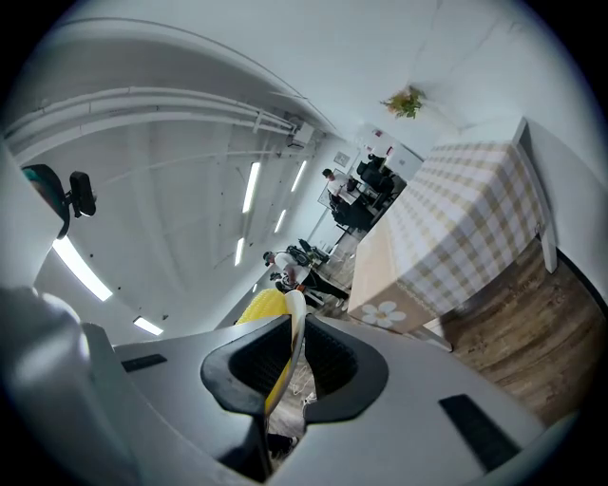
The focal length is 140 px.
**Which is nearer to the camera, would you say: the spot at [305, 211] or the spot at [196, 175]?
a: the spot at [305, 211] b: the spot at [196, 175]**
b

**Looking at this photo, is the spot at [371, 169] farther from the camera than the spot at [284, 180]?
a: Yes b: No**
b

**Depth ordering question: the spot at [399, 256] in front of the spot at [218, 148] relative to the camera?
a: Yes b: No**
a

